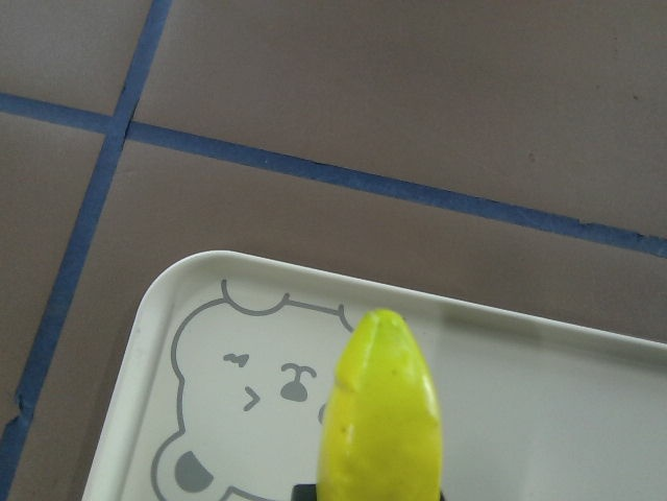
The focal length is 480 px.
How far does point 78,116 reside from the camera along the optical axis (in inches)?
9.40

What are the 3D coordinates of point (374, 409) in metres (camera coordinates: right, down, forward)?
(0.011, 0.041, 0.128)

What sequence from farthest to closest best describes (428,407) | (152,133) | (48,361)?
(152,133) → (48,361) → (428,407)

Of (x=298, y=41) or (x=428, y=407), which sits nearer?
(x=428, y=407)

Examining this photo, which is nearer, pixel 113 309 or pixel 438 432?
pixel 438 432

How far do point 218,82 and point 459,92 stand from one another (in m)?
0.12

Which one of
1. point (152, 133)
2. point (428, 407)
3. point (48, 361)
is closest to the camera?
point (428, 407)

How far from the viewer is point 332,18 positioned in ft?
0.85

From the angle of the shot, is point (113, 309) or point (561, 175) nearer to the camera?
point (113, 309)

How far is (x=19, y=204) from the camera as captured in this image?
22.7 centimetres

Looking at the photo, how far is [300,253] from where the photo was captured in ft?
0.76

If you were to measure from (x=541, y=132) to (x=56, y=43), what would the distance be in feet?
0.83

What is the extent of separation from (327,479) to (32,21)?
0.27m

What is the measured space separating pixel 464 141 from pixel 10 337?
232 millimetres

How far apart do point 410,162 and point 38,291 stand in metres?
0.18

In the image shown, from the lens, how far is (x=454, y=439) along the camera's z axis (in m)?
0.21

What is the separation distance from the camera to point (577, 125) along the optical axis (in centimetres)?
25.5

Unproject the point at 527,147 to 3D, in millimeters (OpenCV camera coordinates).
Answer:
(100, -54, 250)

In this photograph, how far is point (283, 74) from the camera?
251 mm

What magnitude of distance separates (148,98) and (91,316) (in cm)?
11.0

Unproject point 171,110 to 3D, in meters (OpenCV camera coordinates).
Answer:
(-0.081, -0.072, 0.242)

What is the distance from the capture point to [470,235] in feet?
0.78

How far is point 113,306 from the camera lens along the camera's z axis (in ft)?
0.72
